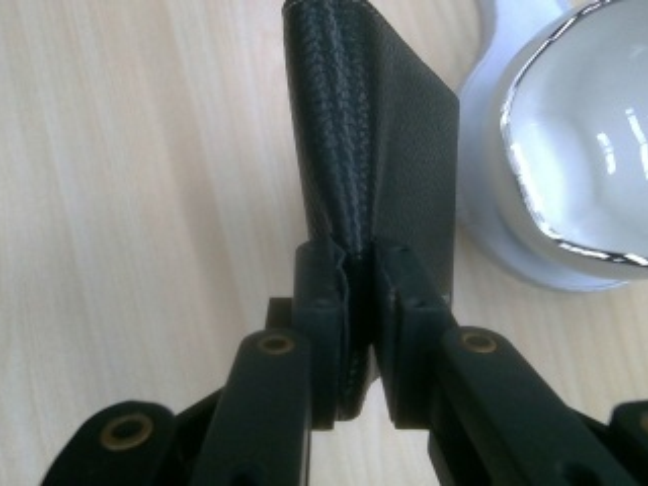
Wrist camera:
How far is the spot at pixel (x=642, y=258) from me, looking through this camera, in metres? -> The spot at pixel (x=642, y=258) sits about 0.200m away.
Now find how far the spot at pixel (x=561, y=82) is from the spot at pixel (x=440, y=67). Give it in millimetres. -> I get 75mm.
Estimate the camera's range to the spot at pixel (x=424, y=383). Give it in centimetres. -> Around 7.9cm.
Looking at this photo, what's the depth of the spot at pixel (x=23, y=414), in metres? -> The spot at pixel (x=23, y=414) sits about 0.231m away.
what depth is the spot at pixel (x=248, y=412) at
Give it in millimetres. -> 56mm.
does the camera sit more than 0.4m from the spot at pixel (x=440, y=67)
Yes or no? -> no
